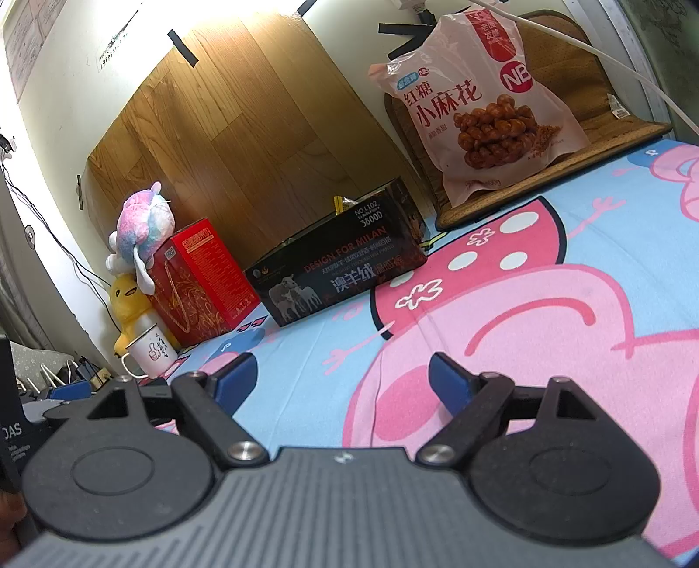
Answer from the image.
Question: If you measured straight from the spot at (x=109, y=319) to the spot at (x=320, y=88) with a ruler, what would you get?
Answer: About 86.3 centimeters.

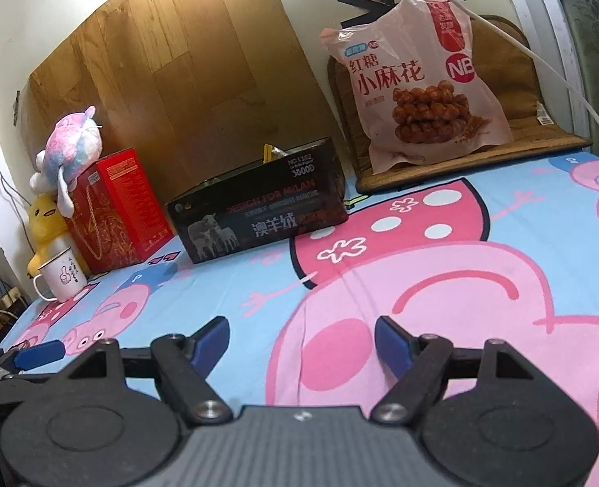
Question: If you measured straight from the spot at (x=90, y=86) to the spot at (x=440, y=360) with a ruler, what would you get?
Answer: About 72.7 centimeters.

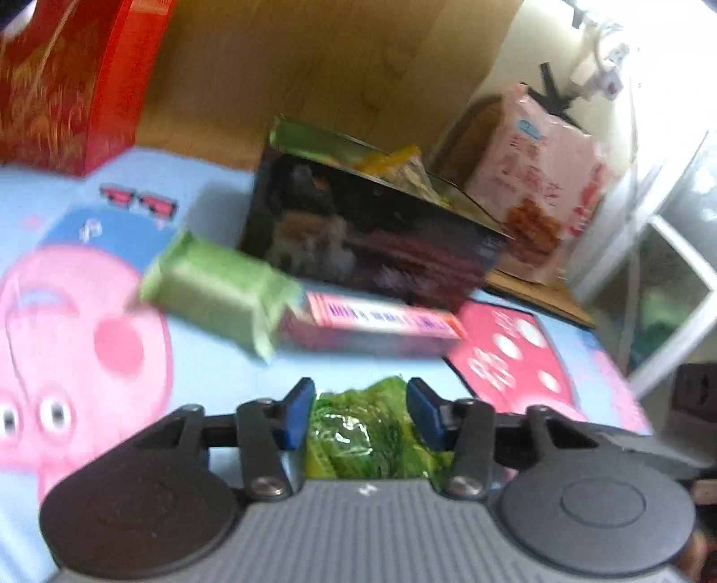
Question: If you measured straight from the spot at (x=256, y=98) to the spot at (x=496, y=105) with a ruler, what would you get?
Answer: About 29.8 centimeters.

